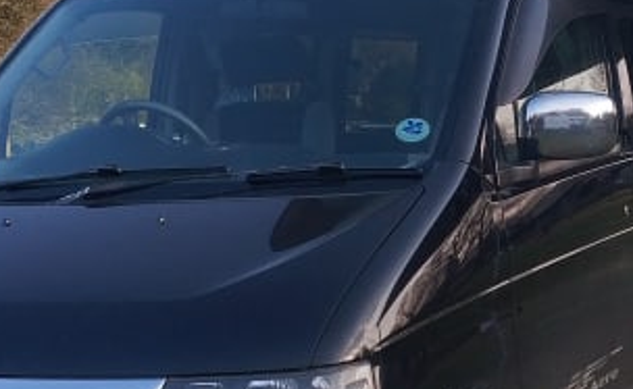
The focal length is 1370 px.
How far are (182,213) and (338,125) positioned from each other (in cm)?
65

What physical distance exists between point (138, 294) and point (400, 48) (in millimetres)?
1322

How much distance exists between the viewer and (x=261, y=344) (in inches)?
111

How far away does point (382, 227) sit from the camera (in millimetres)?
3141

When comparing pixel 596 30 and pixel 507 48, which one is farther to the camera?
pixel 596 30

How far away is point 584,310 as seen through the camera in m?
3.95

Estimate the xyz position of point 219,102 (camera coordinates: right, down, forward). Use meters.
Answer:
(-0.28, -0.27, 4.05)

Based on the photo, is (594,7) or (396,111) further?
(594,7)

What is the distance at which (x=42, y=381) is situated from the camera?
9.16 feet

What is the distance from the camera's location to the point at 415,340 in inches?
119

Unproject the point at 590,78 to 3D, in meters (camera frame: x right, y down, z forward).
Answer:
(0.88, -0.37, 4.33)

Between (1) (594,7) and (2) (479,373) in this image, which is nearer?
(2) (479,373)

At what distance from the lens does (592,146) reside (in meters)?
3.65

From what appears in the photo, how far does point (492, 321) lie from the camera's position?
3394 mm

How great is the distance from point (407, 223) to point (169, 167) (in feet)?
2.71

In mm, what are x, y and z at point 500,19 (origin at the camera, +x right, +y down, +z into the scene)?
(518, -493, 3818)

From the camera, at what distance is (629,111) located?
4.59 metres

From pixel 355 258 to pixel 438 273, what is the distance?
9.9 inches

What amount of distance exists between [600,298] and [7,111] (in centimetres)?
189

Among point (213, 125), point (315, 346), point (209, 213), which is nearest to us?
point (315, 346)

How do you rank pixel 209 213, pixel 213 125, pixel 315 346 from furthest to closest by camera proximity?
pixel 213 125, pixel 209 213, pixel 315 346

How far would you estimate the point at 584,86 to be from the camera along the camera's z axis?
4.27 m

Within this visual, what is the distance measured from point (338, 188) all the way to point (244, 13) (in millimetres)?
1055
